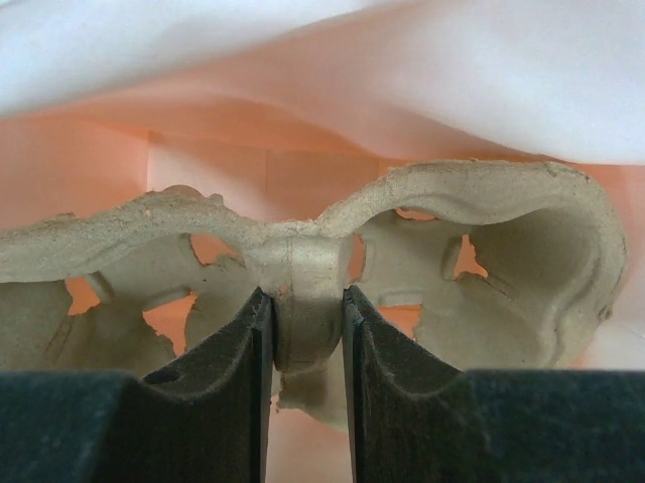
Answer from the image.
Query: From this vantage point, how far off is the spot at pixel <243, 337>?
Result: Around 9.4 cm
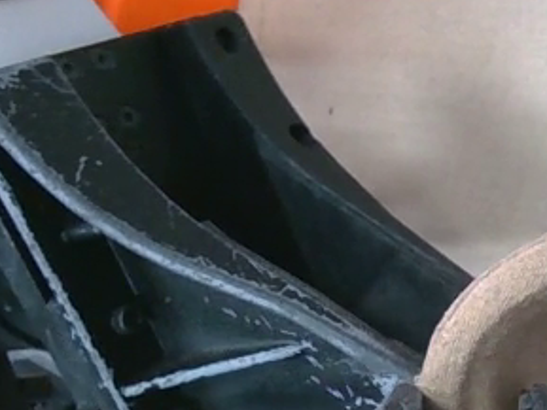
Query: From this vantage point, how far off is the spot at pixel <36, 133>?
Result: Around 19.3 cm
